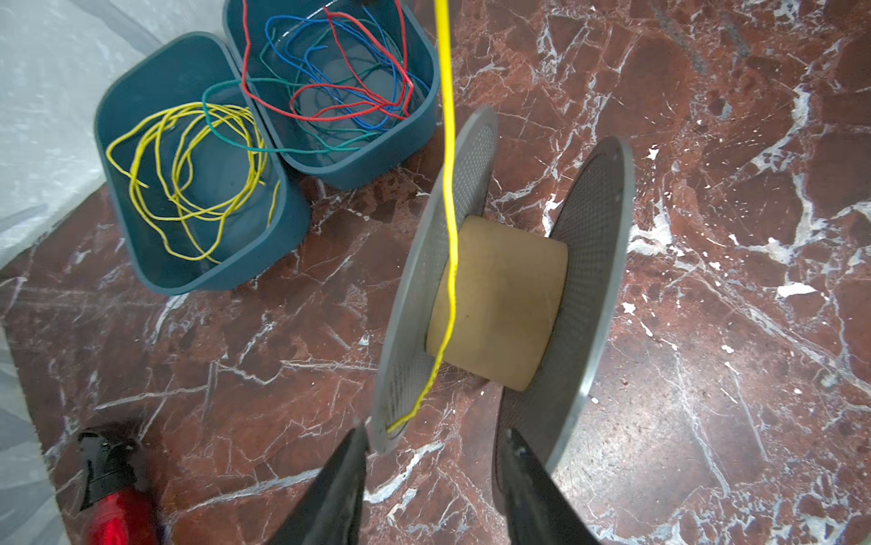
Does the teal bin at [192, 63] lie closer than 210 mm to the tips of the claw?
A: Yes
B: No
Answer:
B
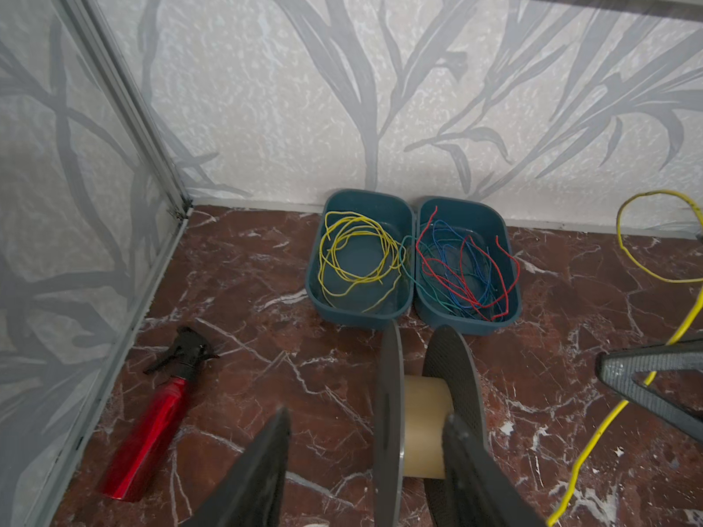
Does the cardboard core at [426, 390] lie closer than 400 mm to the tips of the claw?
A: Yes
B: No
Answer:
A
